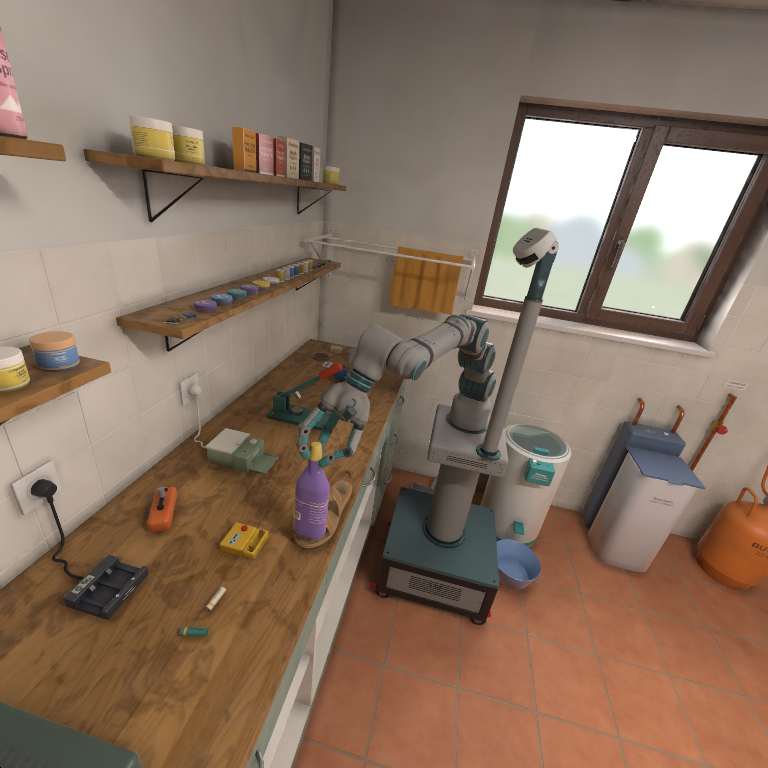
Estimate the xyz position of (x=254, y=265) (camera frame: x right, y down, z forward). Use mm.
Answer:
(-503, -460, 1495)

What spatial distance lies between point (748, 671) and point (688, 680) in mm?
324

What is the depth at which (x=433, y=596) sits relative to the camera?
1.71m

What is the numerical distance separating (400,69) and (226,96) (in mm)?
986

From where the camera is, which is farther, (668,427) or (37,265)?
(668,427)

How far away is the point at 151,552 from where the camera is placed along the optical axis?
901 millimetres

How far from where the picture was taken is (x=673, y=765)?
4.515 feet

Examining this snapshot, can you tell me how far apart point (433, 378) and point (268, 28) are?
170.5cm

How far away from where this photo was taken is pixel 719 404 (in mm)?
2050

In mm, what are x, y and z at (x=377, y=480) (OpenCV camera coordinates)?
(-33, 489, 1952)

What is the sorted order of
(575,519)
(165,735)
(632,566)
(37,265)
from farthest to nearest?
(575,519)
(632,566)
(37,265)
(165,735)

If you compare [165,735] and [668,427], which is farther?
[668,427]

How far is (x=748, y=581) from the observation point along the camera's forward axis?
203.4cm

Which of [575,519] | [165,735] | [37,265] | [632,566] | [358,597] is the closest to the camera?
[165,735]

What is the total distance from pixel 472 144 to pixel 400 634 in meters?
2.24

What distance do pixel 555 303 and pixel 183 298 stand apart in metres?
1.91

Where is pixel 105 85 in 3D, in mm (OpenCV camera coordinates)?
(-573, -614, 792)

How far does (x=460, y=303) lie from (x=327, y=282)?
0.77 m

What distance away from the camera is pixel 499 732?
4.595 ft

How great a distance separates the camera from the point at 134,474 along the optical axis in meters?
1.09

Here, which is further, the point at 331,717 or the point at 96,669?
the point at 331,717

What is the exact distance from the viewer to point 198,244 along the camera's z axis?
1160mm

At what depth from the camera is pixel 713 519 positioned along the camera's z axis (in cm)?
233.1
